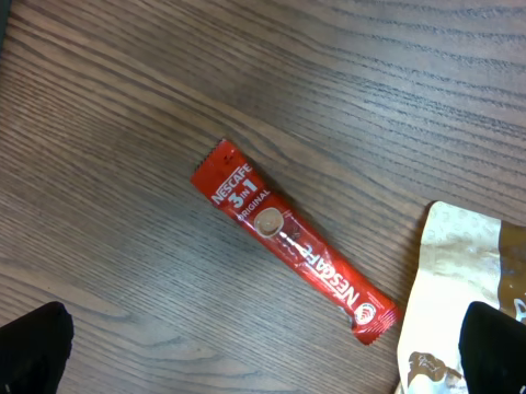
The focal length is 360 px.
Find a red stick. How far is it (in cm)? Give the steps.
Position in the image: (293, 254)
Edge pixels: (206, 157), (383, 332)
Size in pixels = √((383 - 206)² + (332 - 157)²) = 249 px
Real size ≈ 15.6 cm
Depth = focal length · real size / size in pixels = 360 · 15.6 / 249 = 22.6 cm
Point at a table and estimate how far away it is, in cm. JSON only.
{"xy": [456, 89], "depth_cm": 19.2}
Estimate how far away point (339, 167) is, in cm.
20.9
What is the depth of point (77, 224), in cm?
23.6
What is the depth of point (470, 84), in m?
0.190
